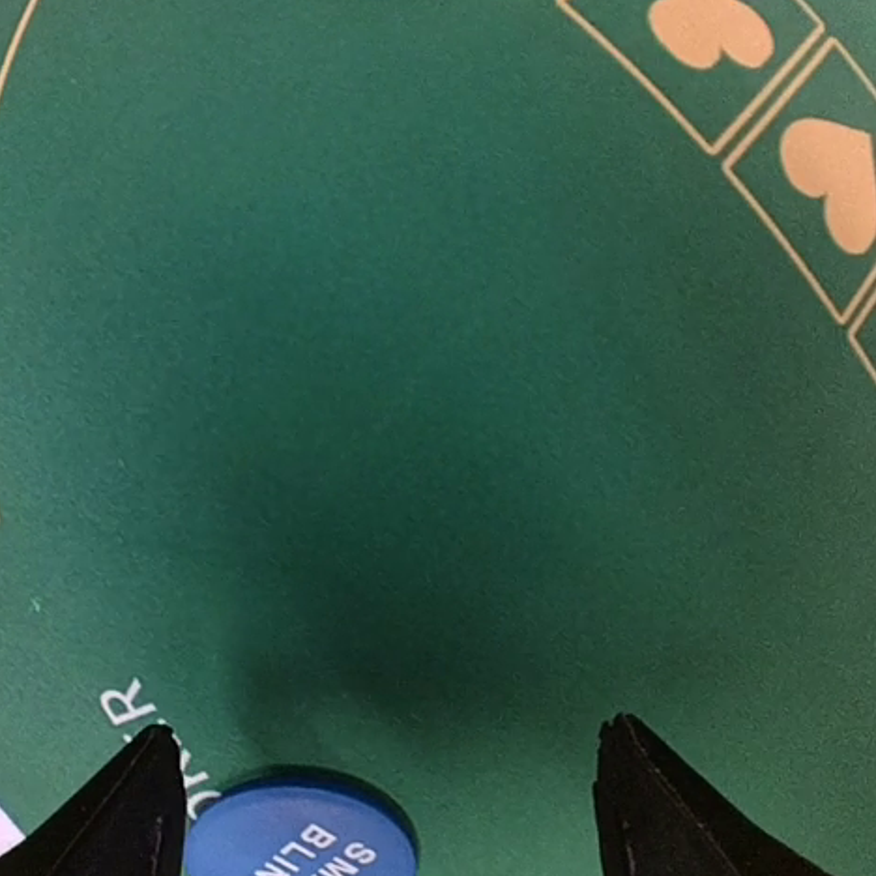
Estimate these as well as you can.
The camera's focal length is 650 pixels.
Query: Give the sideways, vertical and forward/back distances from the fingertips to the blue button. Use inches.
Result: Go 1.0 inches left, 1.3 inches down and 0.2 inches forward.
